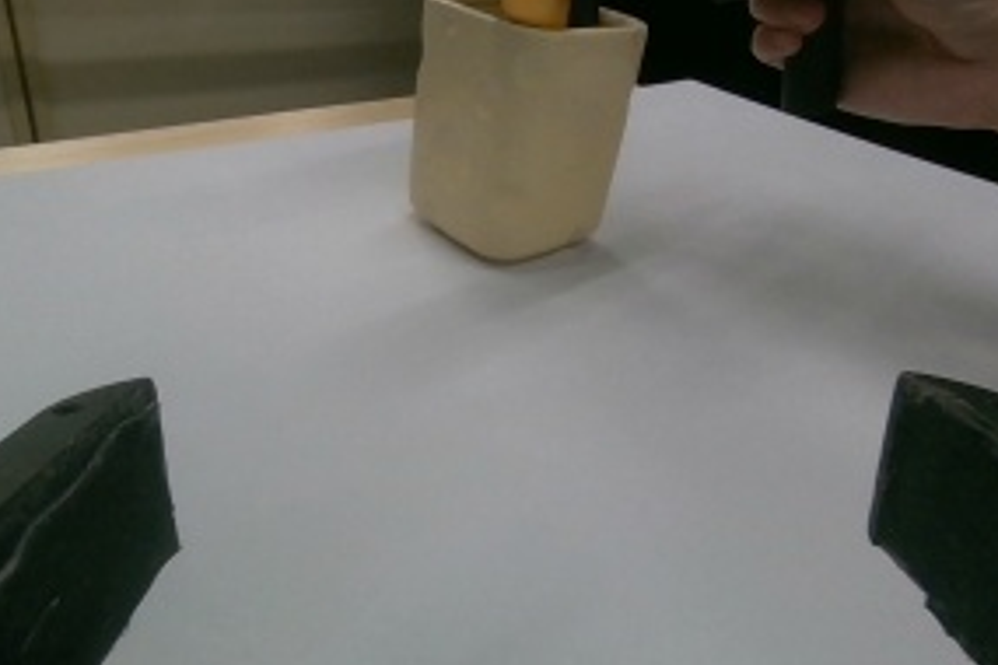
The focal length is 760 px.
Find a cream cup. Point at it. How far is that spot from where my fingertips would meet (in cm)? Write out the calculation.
Where the fingertips would meet: at (510, 408), depth ≈ 11.4 cm
Cream cup: at (516, 120), depth ≈ 31.9 cm
Ahead = object depth - fingertip depth = 31.9 - 11.4 = 20.5 cm
Right of the fingertips ≈ 2.0 cm
Down from the fingertips ≈ -10.7 cm
Straight-line distance = √(ahead² + right² + down²) = √(20.5² + 2.0² + (-10.7)²) = 23.2 cm
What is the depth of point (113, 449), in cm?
8.2
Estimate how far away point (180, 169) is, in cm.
41.8
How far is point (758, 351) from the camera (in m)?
0.329
